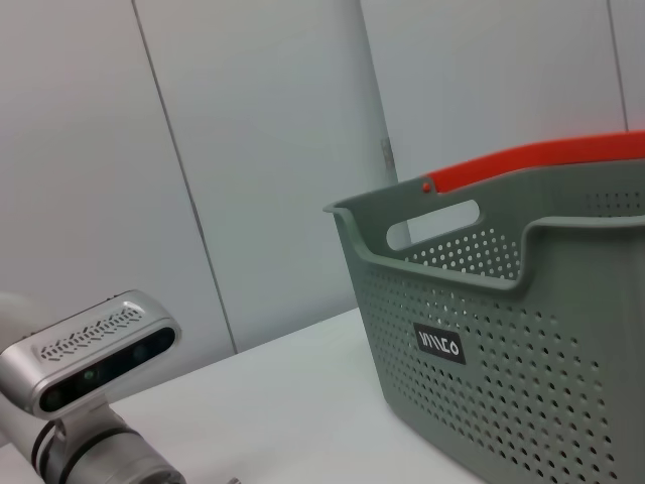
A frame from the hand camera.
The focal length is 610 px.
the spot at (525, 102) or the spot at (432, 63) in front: spot at (525, 102)
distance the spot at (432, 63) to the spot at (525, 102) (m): 0.162
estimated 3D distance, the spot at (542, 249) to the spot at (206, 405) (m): 0.488
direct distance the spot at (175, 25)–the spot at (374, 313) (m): 0.507
